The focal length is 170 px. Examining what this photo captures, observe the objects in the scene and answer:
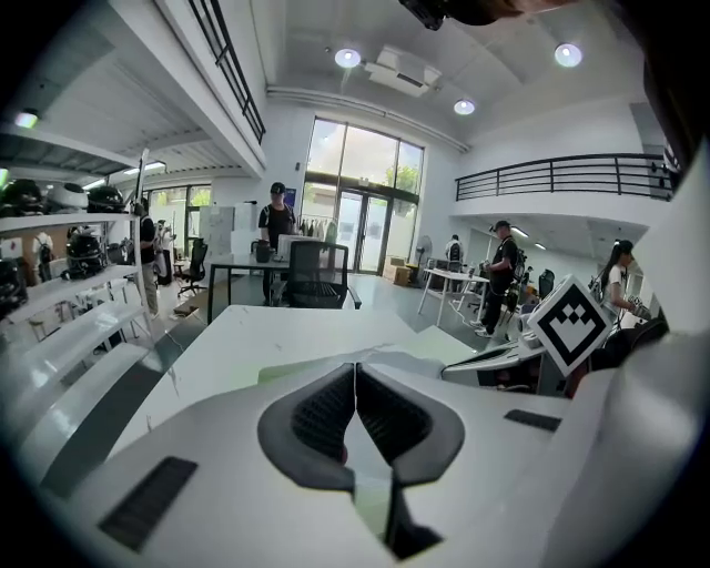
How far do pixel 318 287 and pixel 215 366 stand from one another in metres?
1.121

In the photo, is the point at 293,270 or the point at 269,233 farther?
the point at 269,233

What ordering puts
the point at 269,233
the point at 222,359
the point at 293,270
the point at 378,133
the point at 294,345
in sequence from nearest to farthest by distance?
the point at 222,359 → the point at 294,345 → the point at 293,270 → the point at 269,233 → the point at 378,133

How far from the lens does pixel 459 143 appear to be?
162.29 inches

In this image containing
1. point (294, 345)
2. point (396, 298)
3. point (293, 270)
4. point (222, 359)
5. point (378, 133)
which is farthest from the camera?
point (378, 133)

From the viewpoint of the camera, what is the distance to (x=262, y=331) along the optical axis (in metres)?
0.494

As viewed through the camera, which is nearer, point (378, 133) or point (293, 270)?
point (293, 270)

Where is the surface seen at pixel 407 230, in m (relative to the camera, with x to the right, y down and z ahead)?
(1.761, -1.701, 5.356)

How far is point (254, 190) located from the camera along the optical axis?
3.624 metres

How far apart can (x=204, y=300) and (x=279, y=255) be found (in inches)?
86.08

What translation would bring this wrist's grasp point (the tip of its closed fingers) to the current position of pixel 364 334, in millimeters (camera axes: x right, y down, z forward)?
(24, 129, 445)

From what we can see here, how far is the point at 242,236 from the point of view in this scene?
360.5 cm

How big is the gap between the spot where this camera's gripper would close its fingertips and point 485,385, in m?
0.156

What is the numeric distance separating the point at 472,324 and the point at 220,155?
610.6cm

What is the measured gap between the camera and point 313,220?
14.280 feet

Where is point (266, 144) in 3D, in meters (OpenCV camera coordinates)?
(-2.294, -3.550, 3.361)

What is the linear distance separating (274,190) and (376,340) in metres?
2.045

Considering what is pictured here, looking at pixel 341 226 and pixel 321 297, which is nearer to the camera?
pixel 321 297

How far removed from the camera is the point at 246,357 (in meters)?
0.372

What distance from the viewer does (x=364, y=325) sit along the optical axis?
0.613 metres

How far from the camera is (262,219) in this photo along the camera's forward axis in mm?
1917

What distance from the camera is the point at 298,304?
1365 millimetres

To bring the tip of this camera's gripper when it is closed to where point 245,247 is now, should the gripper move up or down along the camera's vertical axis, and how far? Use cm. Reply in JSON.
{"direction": "up", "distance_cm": 87.0}

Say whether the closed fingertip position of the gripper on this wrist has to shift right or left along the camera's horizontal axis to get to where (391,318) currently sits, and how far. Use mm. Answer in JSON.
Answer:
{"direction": "right", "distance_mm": 148}

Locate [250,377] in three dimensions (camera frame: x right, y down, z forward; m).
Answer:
(-0.241, 0.223, 0.318)

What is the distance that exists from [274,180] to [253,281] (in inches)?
103.22

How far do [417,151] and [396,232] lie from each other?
2.948m
